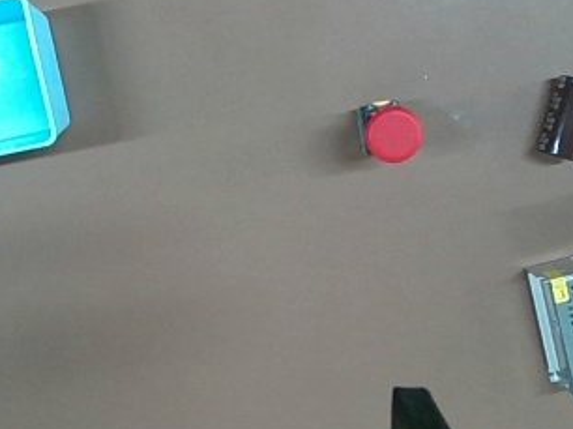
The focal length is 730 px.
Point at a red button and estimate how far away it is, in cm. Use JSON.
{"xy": [394, 130], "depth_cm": 49.2}
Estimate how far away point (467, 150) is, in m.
0.568
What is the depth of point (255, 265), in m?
0.581
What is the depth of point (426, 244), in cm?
57.5
